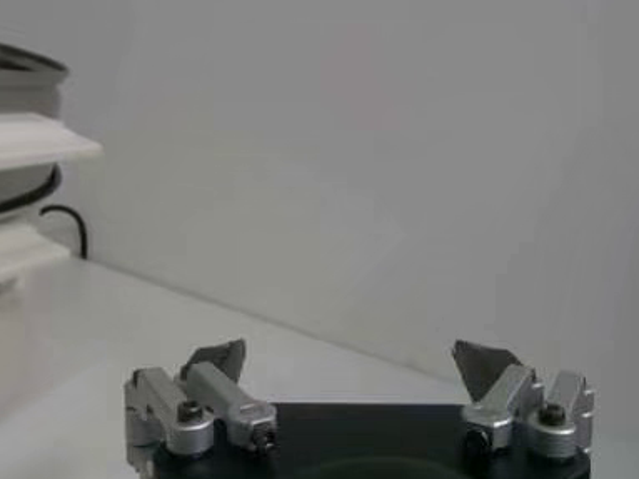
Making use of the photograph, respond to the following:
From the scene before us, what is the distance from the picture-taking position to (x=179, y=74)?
0.553 m

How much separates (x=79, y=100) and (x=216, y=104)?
15.9cm

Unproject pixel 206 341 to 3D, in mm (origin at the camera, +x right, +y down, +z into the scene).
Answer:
(-102, 92, 503)

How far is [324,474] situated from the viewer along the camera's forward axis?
0.136 meters

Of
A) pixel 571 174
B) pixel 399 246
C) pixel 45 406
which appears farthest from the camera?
pixel 399 246

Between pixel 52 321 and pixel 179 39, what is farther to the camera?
pixel 179 39

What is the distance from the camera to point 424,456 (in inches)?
5.71

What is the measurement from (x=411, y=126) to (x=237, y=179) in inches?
7.11

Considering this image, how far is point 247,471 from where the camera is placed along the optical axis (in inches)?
5.41

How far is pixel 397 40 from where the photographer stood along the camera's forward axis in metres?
0.492

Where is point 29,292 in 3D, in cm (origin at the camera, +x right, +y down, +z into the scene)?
(-18.9, 3.5, 36.1)

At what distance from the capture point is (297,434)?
15.4 cm

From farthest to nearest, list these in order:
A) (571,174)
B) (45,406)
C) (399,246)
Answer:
1. (399,246)
2. (571,174)
3. (45,406)

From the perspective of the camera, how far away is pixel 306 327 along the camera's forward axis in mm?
574

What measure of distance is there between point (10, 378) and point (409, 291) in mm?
340

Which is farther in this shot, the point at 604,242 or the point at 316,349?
the point at 316,349

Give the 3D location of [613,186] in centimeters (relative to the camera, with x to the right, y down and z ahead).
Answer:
(25.3, -4.6, 47.0)

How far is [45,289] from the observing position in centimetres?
53.2

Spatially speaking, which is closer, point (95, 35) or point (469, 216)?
point (469, 216)

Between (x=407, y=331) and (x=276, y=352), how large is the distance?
13.2cm

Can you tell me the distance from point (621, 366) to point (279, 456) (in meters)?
0.461

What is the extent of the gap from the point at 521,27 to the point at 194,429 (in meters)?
0.442

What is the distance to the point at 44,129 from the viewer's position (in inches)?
10.98
